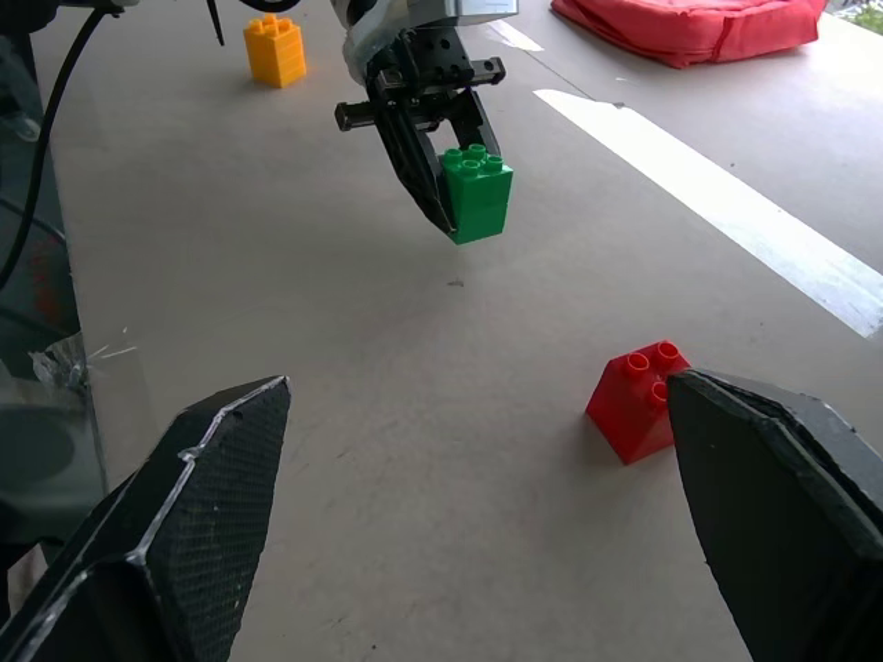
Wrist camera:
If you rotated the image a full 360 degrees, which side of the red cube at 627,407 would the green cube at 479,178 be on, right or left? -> left
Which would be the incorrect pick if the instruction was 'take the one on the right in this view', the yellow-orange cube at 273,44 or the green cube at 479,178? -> the yellow-orange cube
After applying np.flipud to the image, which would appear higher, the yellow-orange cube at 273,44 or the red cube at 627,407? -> the red cube
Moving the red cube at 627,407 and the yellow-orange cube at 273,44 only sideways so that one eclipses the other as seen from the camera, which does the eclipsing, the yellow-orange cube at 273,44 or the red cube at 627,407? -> the red cube
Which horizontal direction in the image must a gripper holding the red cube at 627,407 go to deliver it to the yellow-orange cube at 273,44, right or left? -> left
